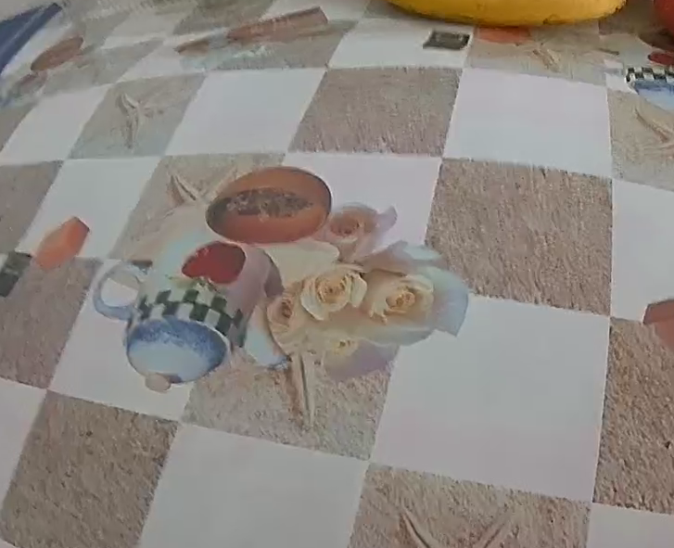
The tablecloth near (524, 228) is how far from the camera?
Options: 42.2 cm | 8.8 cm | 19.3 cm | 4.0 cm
19.3 cm
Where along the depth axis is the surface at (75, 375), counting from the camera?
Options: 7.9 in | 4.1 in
7.9 in
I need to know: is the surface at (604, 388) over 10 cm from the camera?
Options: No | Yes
Yes
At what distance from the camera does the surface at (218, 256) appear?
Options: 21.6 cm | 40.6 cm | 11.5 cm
21.6 cm
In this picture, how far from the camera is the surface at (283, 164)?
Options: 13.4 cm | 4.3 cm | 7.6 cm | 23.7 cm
23.7 cm
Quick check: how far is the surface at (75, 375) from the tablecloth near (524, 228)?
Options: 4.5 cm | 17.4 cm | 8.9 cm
17.4 cm
